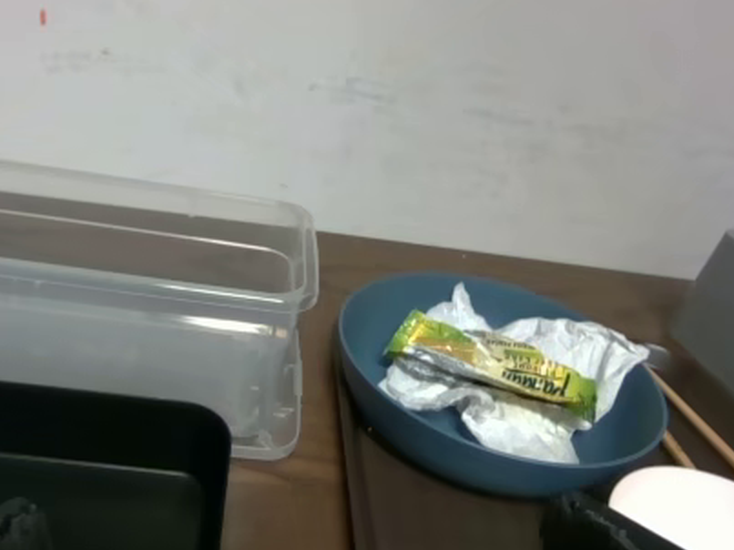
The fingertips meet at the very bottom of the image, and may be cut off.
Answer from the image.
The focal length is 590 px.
**Question:** In gripper-forward terms, how far away is the white tissue from the tips?
(A) 225 millimetres
(B) 319 millimetres
**Answer:** A

**Question:** In gripper-forward terms, how far away is the dark blue plate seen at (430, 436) from the tips?
(A) 263 millimetres
(B) 183 millimetres
**Answer:** B

**Question:** In gripper-forward terms, how far away is the yellow-green snack wrapper from the tips?
(A) 275 millimetres
(B) 559 millimetres
(C) 392 millimetres
**Answer:** A

**Question:** Side of the yellow-green snack wrapper with respect to the end effector: left or right?
(A) left
(B) right
**Answer:** B

**Question:** is the dark blue plate left of the jaws
(A) No
(B) Yes
**Answer:** A

**Question:** How far do the fingertips need to slide left or right to match up with the white tissue?
(A) right by 139 millimetres
(B) left by 139 millimetres
**Answer:** A

